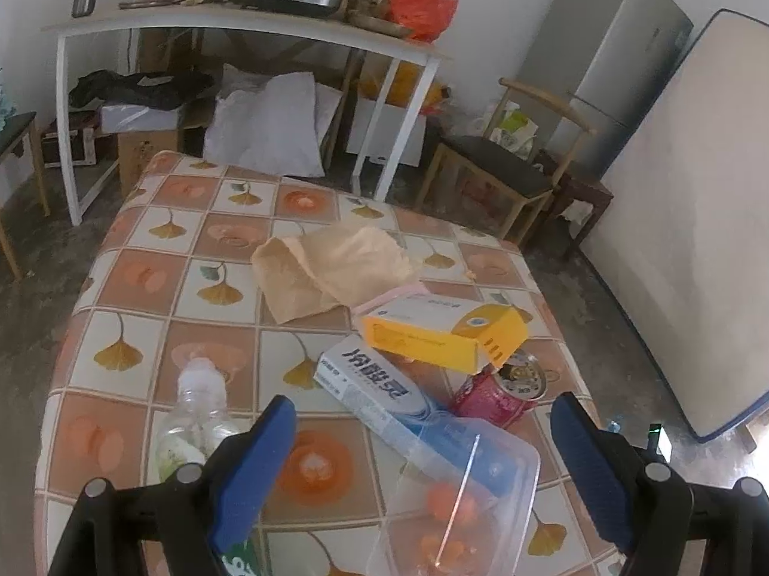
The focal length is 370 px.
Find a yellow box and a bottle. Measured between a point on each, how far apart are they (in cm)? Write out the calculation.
Yellow box: pixel (454, 333), depth ≈ 28.1 cm
Bottle: pixel (205, 387), depth ≈ 23.8 cm
Gap across the image ≈ 19.3 cm
Depth gap = 28.1 - 23.8 = 4.3 cm
Distance = √(gap across the image² + depth gap²) = √(19.3² + 4.3²) = 19.8 cm
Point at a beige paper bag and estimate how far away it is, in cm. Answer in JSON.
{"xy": [331, 266], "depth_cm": 43.4}
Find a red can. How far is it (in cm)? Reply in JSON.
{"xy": [501, 396], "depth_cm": 29.1}
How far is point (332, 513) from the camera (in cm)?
25.1
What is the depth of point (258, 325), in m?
0.352
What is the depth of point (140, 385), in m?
0.248
